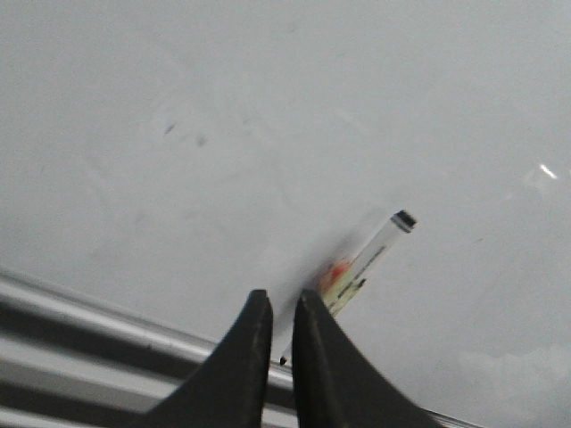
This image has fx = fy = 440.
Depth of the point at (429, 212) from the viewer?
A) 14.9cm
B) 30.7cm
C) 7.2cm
B
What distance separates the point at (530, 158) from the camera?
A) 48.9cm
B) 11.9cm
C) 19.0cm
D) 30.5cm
D
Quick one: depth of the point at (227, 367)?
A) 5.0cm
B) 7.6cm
B
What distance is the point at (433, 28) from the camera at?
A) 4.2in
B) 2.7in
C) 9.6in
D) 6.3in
C
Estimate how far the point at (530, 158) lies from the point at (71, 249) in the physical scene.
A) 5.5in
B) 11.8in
B
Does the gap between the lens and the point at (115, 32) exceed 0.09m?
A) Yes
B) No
A
